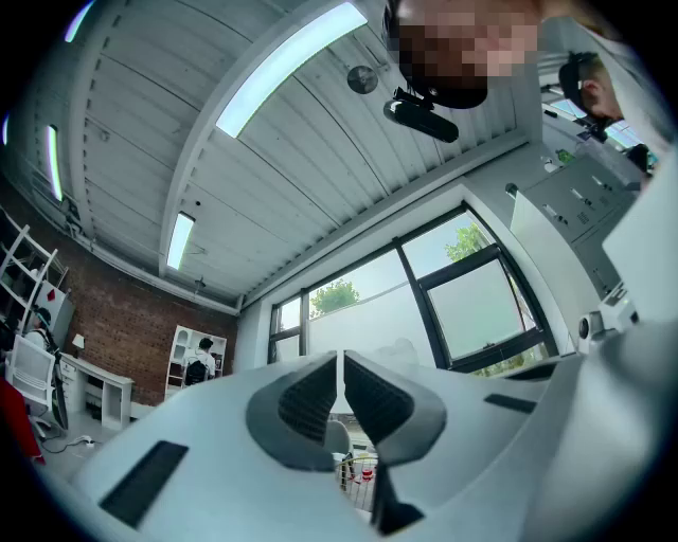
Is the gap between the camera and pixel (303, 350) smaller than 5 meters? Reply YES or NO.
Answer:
YES
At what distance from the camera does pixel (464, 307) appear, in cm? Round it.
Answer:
120 centimeters
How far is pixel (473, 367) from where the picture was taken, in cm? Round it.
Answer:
91 centimeters
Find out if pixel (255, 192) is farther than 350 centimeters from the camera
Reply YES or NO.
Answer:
NO
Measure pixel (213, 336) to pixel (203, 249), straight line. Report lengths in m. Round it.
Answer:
1.69 meters
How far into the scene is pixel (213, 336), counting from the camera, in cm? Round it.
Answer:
245 centimeters
